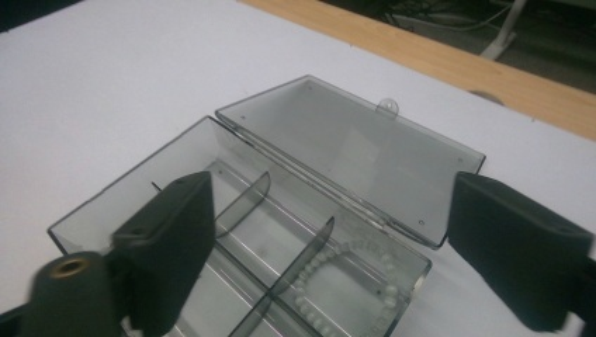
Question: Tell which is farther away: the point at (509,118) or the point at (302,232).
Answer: the point at (509,118)

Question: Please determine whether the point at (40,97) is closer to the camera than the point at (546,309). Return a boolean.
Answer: false

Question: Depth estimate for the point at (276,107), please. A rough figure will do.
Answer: around 30 centimeters

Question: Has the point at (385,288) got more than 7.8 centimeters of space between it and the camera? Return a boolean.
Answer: true

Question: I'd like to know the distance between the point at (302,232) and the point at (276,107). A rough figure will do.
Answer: around 14 centimeters

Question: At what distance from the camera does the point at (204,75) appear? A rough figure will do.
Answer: around 34 centimeters

